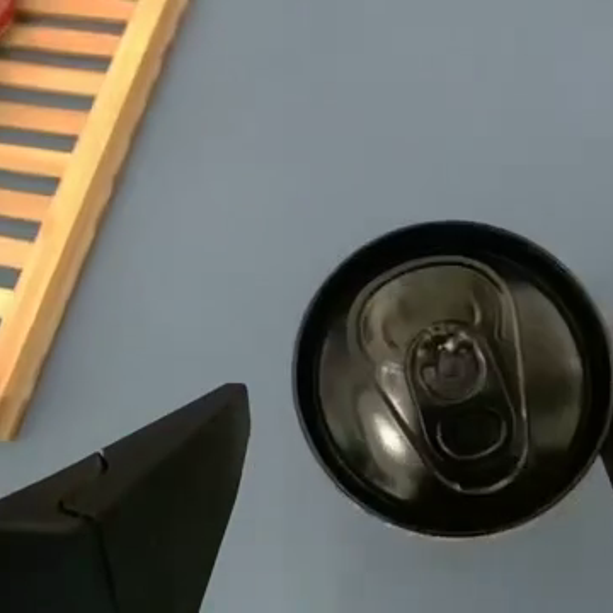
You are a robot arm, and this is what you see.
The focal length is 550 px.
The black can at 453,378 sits 0.6 in from the gripper's fingertips.
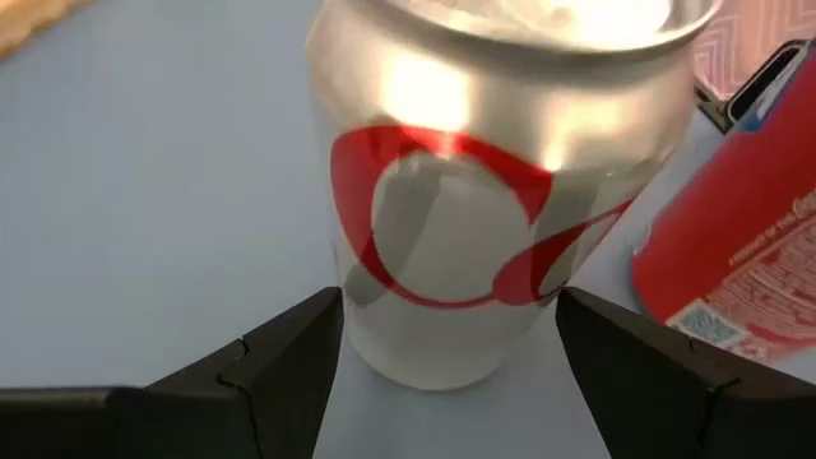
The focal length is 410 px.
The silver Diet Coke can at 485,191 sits 2.0 in from the gripper's fingertips.
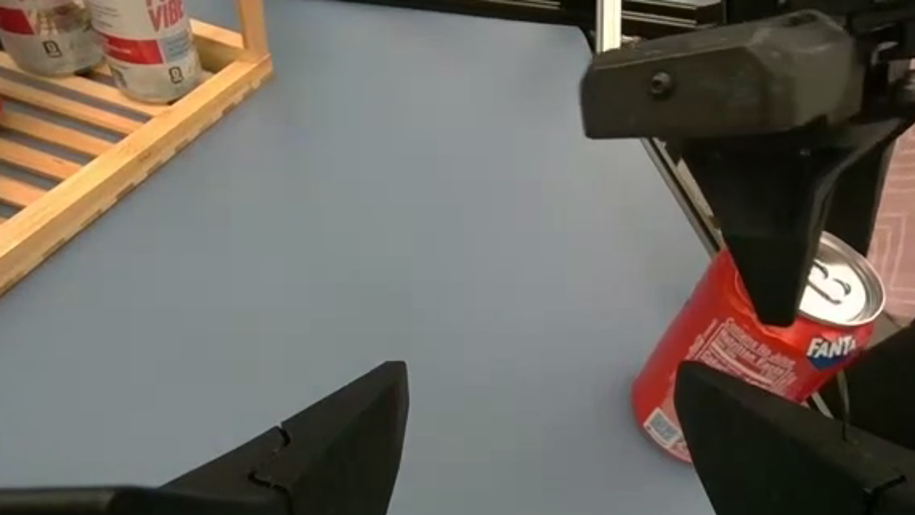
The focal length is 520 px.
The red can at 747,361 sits 5.3 in from the gripper's fingertips.
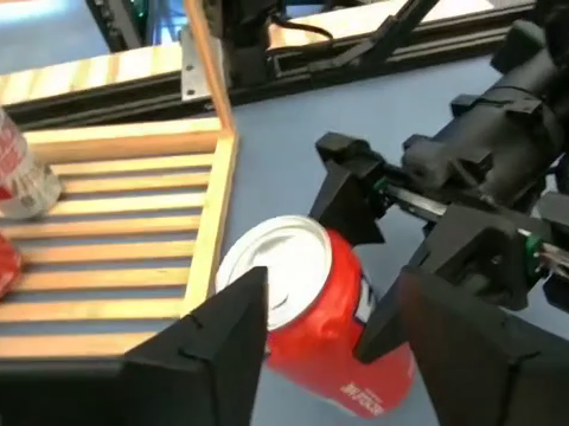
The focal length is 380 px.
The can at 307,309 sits 1.4 in from the gripper's fingertips.
